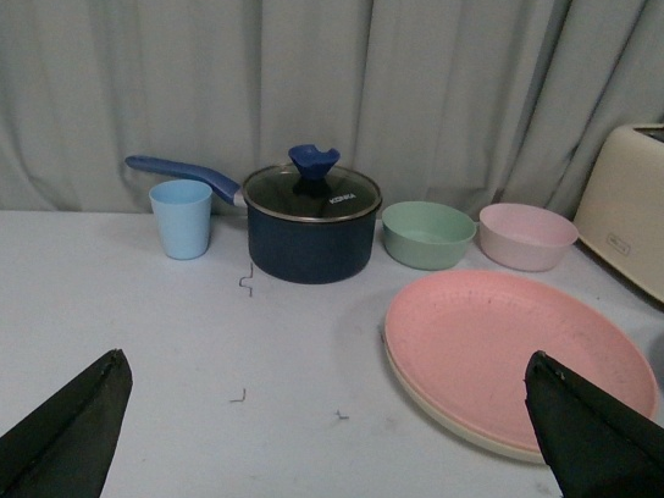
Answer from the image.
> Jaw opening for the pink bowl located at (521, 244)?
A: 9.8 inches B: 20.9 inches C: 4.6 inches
C
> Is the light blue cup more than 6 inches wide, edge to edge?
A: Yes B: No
B
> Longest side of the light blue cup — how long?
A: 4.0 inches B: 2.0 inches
A
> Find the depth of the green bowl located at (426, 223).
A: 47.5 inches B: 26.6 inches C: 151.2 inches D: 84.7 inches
B
